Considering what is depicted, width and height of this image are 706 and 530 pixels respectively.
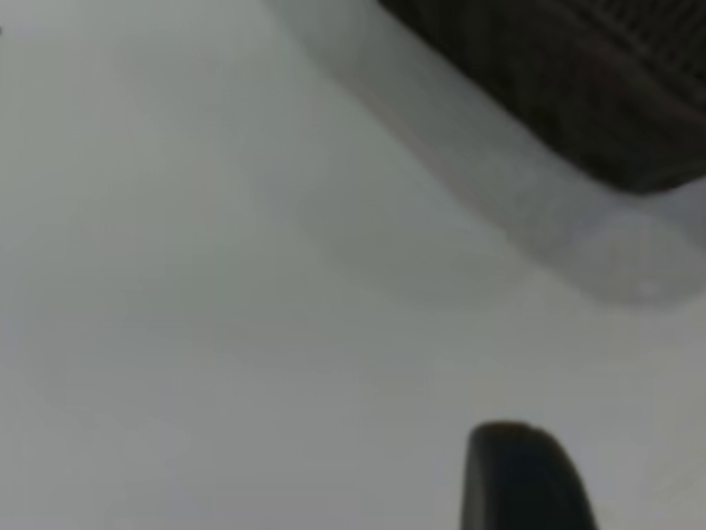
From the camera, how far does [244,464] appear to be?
1.434 ft

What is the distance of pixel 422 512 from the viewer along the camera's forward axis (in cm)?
43.7

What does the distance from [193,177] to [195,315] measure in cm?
5.1

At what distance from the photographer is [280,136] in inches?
19.19

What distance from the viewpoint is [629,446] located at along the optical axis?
1.488 ft

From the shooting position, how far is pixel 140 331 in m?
0.452

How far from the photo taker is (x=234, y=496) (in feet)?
1.420

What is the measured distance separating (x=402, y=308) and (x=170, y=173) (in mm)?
92

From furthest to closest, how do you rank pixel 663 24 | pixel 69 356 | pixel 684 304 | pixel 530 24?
pixel 663 24 > pixel 684 304 > pixel 69 356 > pixel 530 24

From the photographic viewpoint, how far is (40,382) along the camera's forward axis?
441mm

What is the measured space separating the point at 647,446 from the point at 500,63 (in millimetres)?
131

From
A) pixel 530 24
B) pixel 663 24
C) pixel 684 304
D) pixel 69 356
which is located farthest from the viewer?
pixel 663 24

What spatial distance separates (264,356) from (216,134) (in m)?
0.084

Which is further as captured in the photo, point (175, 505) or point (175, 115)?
point (175, 115)

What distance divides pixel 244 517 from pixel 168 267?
87 mm

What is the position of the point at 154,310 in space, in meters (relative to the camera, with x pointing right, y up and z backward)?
(-0.065, -0.015, -0.455)

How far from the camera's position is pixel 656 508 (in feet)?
1.462

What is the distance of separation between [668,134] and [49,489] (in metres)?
0.213

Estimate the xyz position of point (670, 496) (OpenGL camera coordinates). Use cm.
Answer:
(9.7, -7.1, -44.8)

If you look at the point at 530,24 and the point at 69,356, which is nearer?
the point at 530,24

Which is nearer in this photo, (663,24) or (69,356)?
(69,356)

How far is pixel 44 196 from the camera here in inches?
18.44

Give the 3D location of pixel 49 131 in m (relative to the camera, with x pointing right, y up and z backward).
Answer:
(-0.105, 0.046, -0.479)
